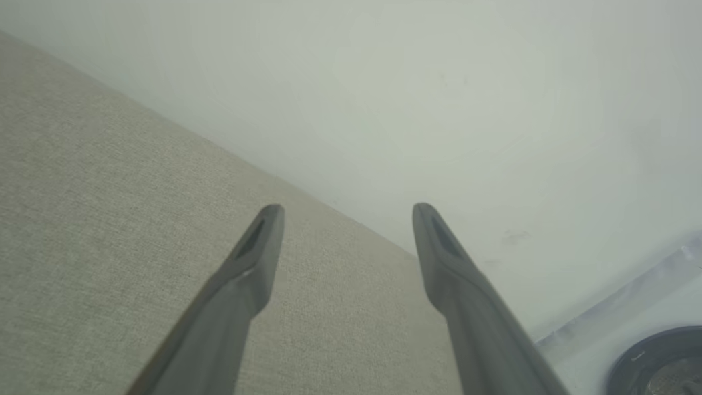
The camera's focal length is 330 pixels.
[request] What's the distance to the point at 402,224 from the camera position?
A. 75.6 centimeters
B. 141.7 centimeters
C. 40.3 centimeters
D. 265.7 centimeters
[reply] A
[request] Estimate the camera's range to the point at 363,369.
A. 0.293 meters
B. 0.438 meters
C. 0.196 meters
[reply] A
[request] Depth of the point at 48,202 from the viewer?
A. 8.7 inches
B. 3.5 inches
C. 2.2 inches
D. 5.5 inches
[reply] A
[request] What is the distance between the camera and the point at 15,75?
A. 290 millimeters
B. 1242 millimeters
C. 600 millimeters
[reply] A
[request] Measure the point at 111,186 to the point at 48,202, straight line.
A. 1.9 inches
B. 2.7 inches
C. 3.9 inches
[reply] A
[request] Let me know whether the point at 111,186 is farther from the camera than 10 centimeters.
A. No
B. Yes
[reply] B
